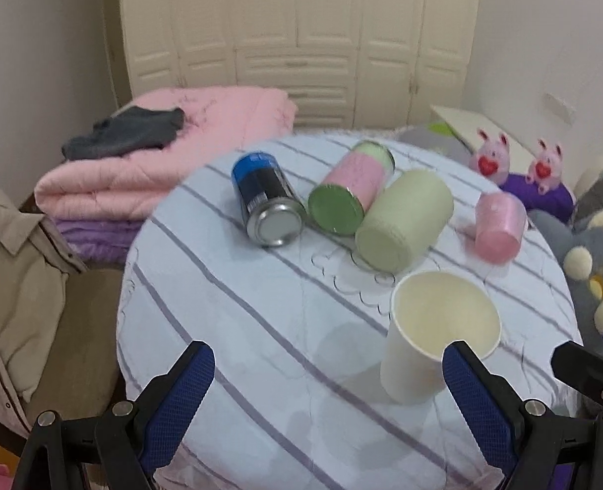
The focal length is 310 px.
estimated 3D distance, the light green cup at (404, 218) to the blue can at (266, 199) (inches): 5
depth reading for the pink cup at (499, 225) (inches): 11
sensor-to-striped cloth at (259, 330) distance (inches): 10
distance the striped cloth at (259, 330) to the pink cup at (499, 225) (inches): 11
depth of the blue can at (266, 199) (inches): 12
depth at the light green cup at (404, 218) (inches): 11
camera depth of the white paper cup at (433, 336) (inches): 7
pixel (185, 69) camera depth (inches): 68
